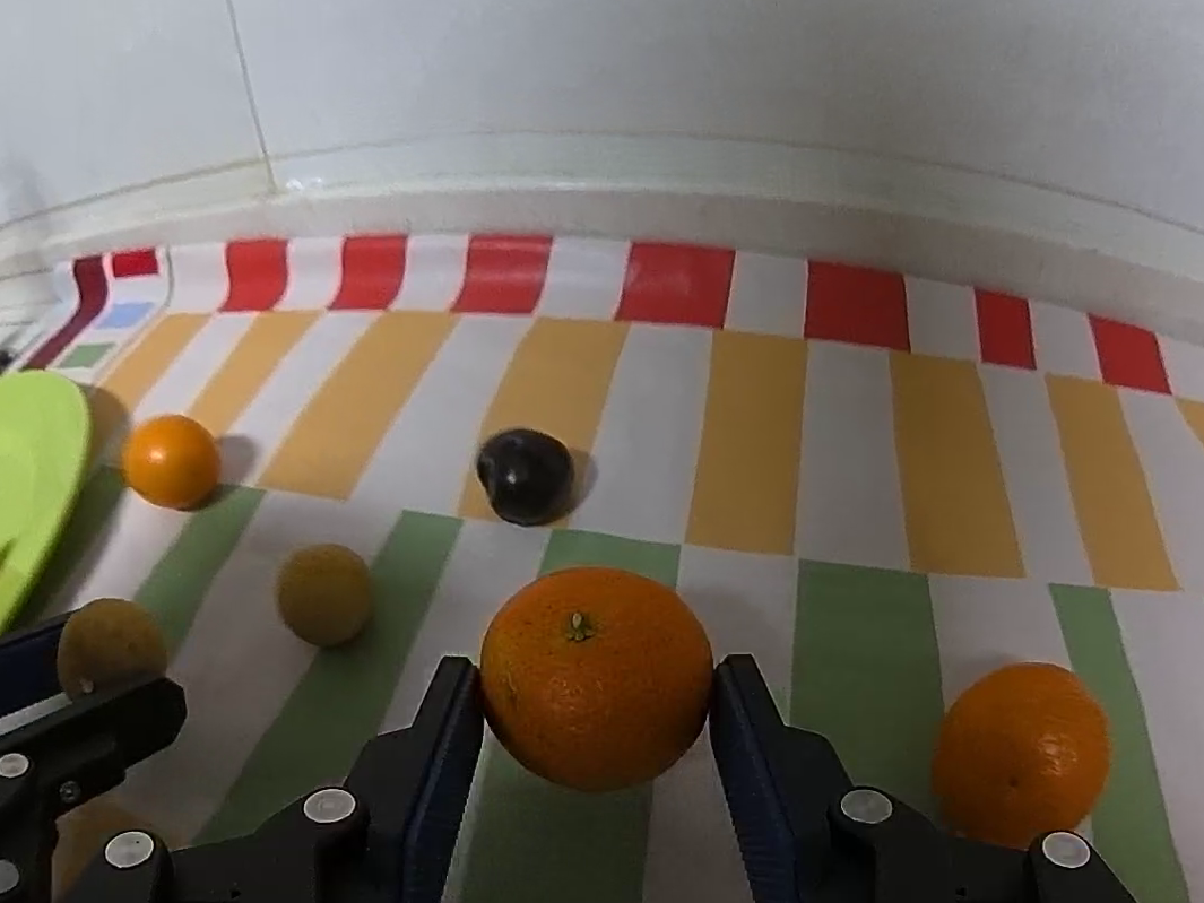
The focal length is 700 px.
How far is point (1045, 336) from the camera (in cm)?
24.8
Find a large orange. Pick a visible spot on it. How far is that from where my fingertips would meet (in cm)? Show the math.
Where the fingertips would meet: at (602, 679), depth ≈ 12.9 cm
Large orange: at (597, 675), depth ≈ 10.6 cm
Forward = object depth - fingertip depth = 10.6 - 12.9 = -2.3 cm
Right of the fingertips ≈ -0.1 cm
Down from the fingertips ≈ -0.7 cm
Total distance = sqrt(forward^2 + right^2 + down^2) = sqrt((-2.3)^2 + (-0.1)^2 + (-0.7)^2) = 2.4 cm
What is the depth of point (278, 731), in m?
0.15
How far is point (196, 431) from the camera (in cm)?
20.3
